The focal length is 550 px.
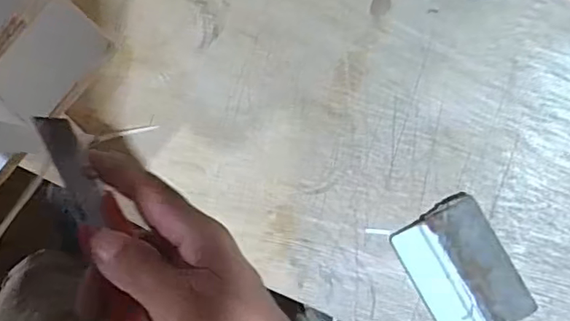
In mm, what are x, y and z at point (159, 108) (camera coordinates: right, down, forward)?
(-111, -46, 474)

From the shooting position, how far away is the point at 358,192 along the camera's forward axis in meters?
0.482

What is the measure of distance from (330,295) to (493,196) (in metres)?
0.157

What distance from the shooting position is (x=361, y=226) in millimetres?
484

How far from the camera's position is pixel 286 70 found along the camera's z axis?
471 millimetres

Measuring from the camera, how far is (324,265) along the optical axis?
48.6 cm

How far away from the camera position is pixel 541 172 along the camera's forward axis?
1.612 feet

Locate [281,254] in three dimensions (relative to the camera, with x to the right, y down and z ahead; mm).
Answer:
(-5, 81, 482)

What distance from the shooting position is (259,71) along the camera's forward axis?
1.544 ft

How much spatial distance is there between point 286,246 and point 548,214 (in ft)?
0.703

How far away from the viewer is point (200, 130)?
0.477 meters

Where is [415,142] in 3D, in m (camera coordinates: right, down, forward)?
(0.106, -0.015, 0.485)

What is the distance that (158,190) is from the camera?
0.275 m

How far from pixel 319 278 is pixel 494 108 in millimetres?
202

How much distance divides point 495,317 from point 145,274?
341 mm

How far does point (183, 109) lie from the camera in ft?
1.559

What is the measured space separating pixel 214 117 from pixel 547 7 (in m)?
0.281

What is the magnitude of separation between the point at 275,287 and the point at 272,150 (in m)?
0.117
